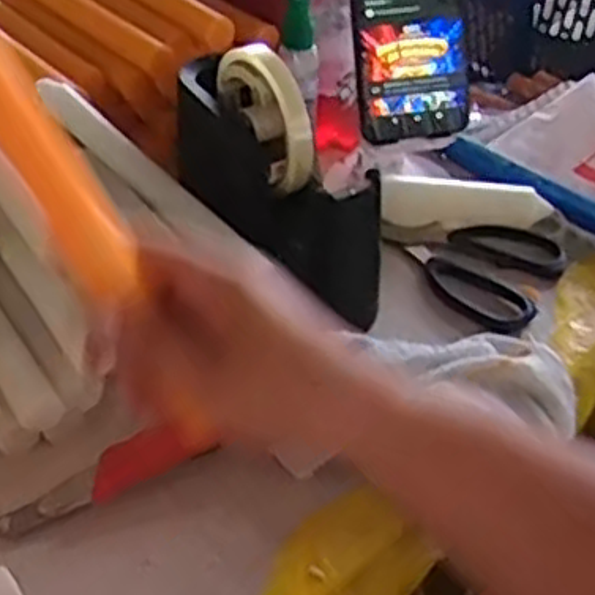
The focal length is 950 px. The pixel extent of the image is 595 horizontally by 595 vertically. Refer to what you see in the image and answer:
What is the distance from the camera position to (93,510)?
1.517 ft

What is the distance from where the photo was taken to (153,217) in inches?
22.45

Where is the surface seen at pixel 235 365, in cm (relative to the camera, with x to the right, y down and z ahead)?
(-2.2, 2.4, 34.2)

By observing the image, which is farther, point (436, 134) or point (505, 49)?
point (505, 49)

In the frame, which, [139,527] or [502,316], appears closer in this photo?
[139,527]

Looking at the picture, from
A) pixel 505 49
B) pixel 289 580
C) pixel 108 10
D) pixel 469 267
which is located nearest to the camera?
pixel 289 580

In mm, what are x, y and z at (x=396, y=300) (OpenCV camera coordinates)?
(61, 2, 586)

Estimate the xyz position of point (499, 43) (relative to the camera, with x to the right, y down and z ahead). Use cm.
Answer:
(23.9, -30.1, 110.7)

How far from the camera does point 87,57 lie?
660 mm

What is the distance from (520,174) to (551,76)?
47.3 cm

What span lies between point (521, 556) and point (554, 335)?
0.729 ft

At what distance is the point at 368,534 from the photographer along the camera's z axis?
1.528ft

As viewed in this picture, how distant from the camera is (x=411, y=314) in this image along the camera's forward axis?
58.1 cm

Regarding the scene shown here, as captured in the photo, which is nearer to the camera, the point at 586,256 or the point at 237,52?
the point at 237,52

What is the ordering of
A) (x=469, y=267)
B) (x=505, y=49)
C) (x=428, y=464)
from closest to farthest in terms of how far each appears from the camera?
1. (x=428, y=464)
2. (x=469, y=267)
3. (x=505, y=49)

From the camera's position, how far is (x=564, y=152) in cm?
77.4

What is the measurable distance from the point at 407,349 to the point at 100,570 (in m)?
0.19

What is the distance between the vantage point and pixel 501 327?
580mm

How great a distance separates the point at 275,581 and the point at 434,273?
0.799 feet

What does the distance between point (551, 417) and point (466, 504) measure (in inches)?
6.73

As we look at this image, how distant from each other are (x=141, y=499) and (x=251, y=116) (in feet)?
0.76

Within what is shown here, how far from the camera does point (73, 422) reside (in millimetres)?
498

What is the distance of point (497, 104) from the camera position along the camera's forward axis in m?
1.06
